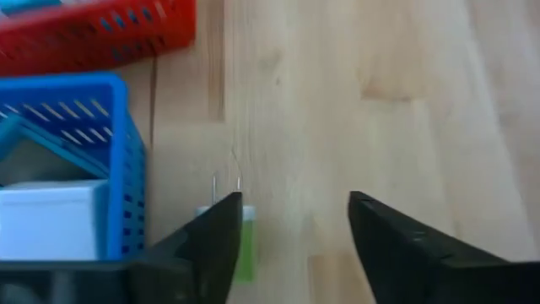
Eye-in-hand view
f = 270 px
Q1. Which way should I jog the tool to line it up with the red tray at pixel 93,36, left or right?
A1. Left

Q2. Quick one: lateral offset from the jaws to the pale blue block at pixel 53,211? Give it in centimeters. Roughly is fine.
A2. Left: 9 cm

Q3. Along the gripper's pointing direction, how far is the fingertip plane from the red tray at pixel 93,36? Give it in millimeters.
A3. About 64 mm

